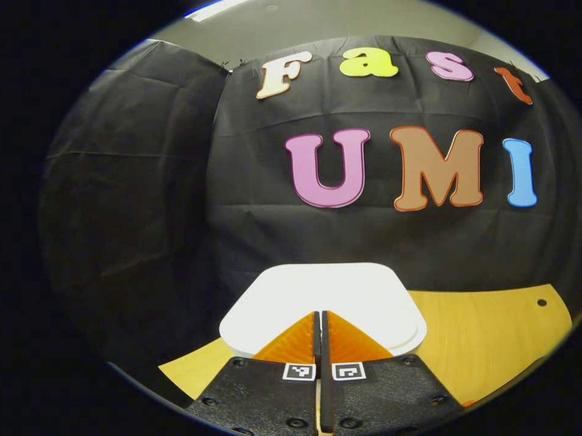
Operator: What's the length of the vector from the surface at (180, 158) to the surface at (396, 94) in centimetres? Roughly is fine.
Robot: 84 cm
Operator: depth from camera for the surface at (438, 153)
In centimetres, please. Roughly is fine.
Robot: 43 cm
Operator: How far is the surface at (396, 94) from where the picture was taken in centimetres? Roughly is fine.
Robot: 45 cm
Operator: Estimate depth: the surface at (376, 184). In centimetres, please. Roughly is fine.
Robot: 56 cm
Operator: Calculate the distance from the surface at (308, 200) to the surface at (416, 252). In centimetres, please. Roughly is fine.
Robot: 45 cm
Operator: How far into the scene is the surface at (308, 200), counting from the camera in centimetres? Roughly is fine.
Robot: 70 cm
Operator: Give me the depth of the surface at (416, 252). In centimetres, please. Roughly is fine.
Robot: 54 cm
